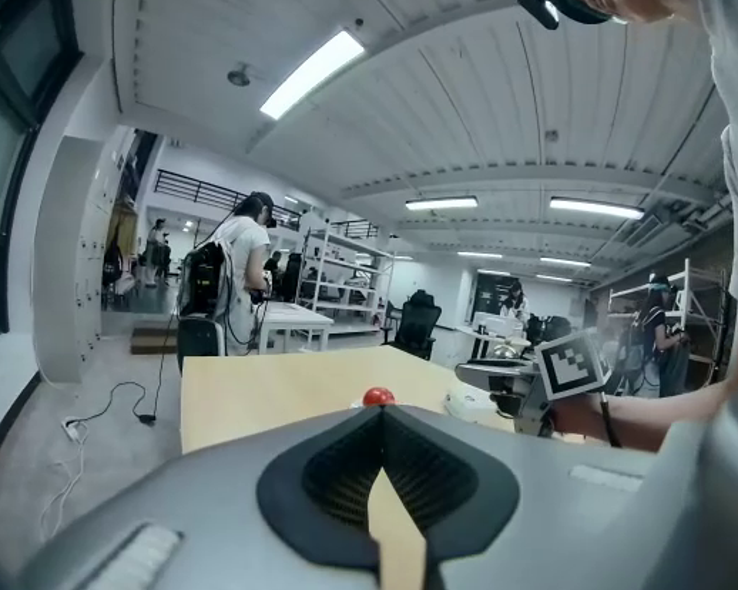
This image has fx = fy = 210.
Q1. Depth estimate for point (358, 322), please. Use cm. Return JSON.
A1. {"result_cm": 470.6}

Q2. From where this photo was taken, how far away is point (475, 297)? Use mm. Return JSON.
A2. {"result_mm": 4995}

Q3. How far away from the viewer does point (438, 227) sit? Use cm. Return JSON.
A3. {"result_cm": 452.8}

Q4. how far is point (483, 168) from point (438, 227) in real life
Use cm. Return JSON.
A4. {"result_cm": 221.2}

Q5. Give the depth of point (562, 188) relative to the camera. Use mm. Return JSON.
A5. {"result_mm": 2105}

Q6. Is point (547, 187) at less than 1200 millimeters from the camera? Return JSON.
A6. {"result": false}

